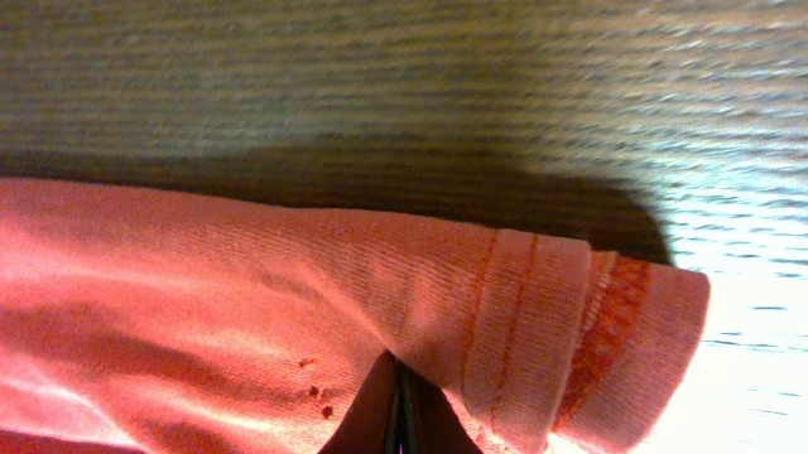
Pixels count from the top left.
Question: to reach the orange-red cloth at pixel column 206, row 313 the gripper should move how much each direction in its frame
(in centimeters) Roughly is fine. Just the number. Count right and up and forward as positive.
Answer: [-5, 1, 1]

